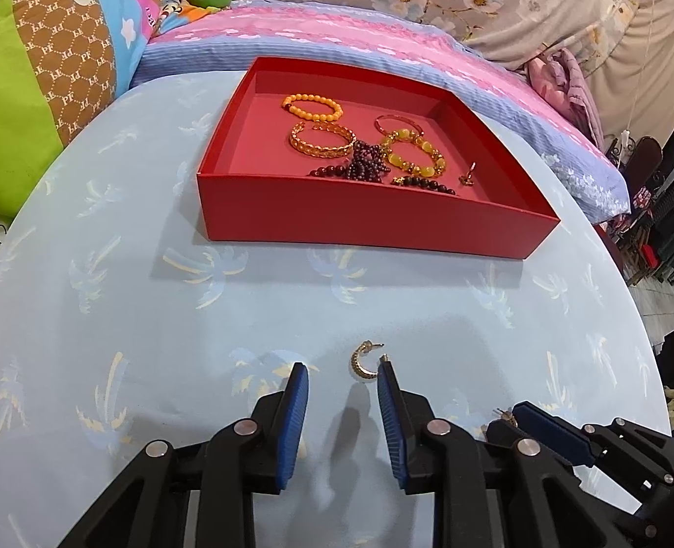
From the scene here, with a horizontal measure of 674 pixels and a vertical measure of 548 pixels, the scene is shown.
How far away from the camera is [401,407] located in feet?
0.28

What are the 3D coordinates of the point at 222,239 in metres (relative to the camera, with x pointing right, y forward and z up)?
(-0.068, 0.169, 0.021)

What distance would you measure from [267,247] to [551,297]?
0.22m

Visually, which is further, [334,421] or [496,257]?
[496,257]

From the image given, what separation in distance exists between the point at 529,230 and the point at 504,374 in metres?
0.10

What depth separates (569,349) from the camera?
17.6 cm

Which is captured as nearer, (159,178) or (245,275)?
(245,275)

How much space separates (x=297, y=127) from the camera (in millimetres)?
251

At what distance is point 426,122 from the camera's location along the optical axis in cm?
33.6

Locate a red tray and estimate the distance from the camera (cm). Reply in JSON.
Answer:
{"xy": [371, 218], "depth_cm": 16.7}

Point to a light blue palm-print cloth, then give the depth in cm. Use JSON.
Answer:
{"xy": [145, 316], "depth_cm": 13.5}

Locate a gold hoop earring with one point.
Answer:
[364,366]

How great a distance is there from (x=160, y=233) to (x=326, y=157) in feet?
0.47

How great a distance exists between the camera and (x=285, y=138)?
24.8 cm

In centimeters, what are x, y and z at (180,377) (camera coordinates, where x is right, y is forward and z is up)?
(-7.4, 12.3, -4.8)

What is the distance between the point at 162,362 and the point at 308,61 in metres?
0.32

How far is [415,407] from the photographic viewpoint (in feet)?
0.29

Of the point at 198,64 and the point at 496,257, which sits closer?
the point at 496,257

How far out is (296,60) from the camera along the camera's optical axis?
0.27 metres

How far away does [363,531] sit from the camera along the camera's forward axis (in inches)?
3.78
